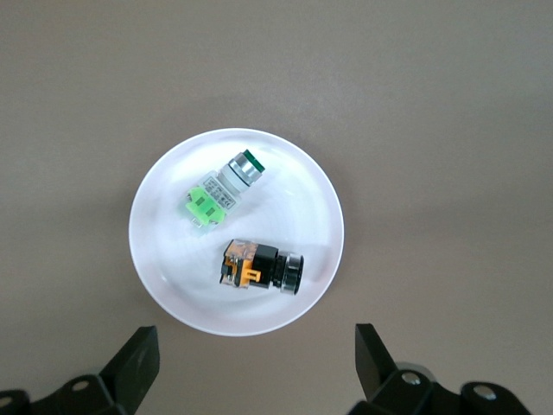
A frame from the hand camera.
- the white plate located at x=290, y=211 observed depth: 30.4cm
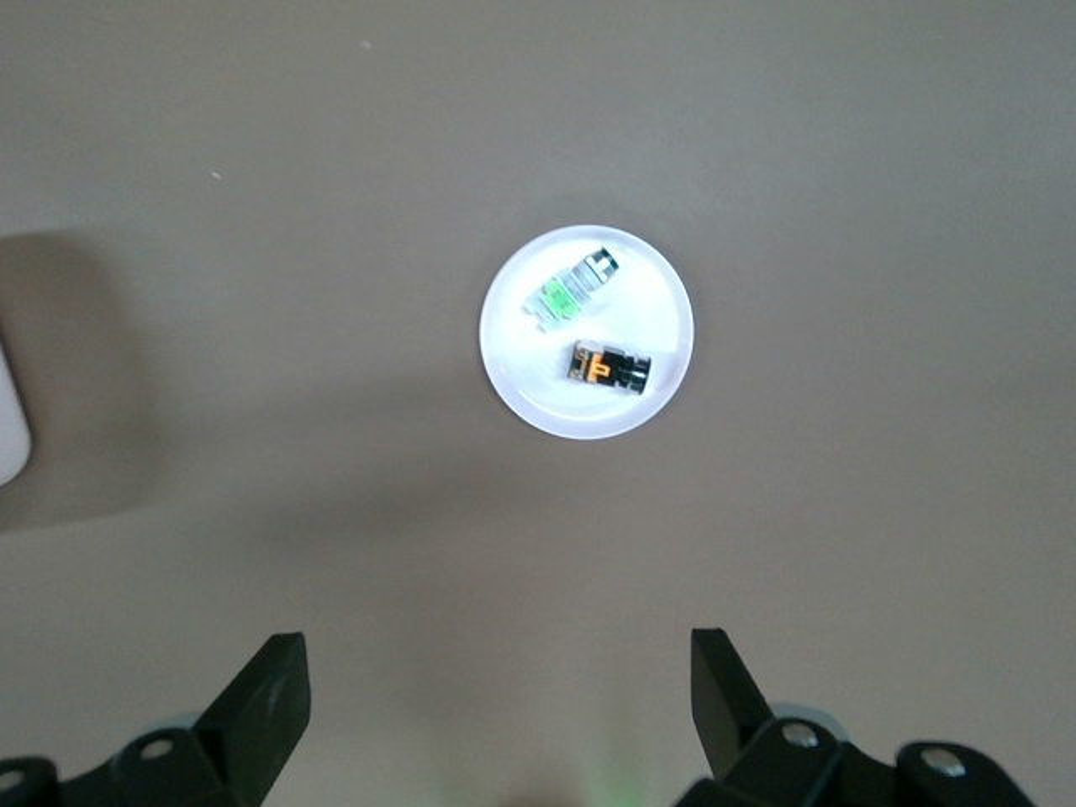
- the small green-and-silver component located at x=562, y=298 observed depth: 54.3cm
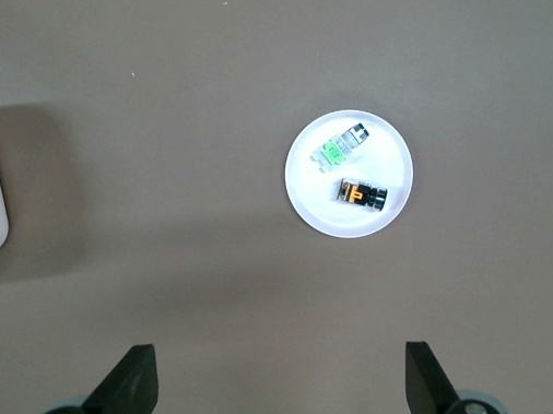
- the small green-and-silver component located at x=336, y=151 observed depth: 59.3cm
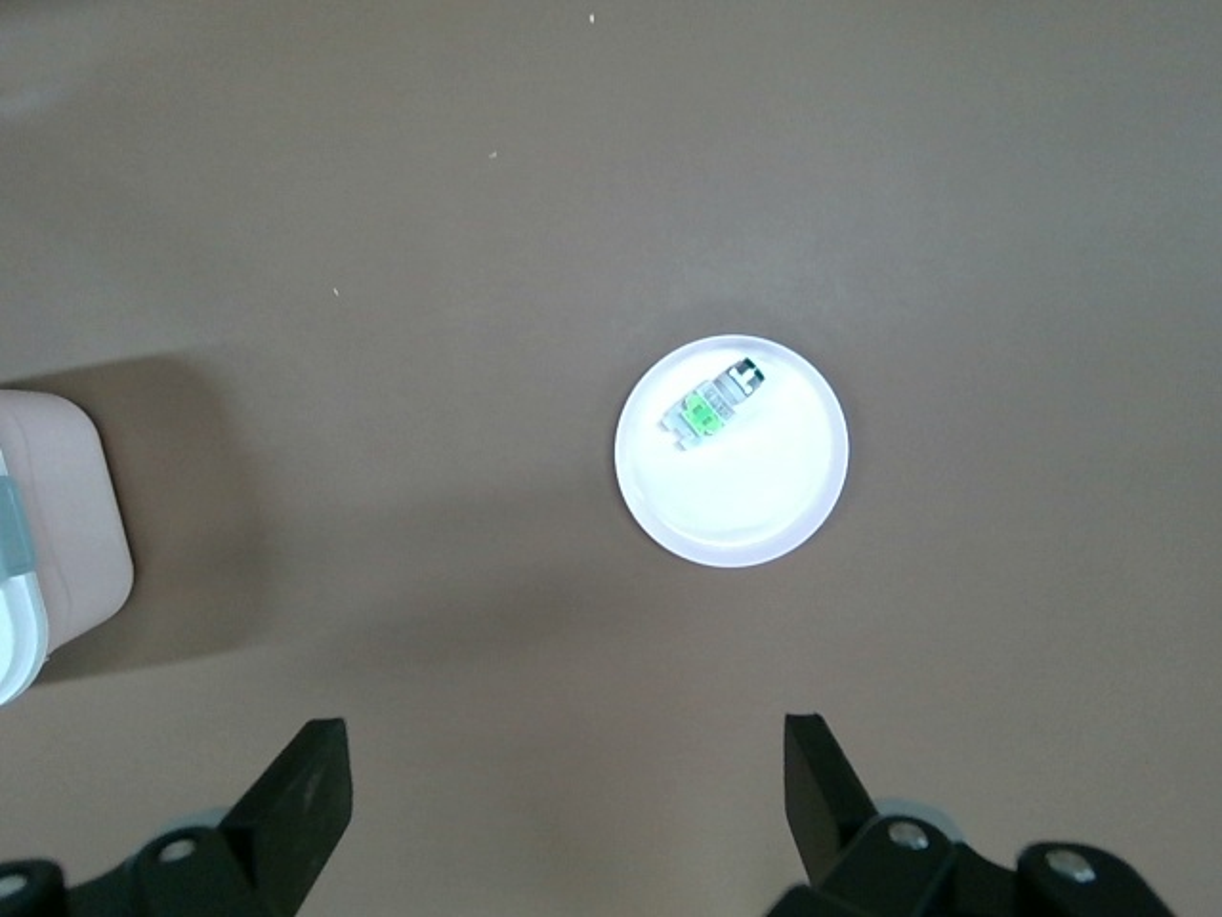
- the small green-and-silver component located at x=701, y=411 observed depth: 57.0cm
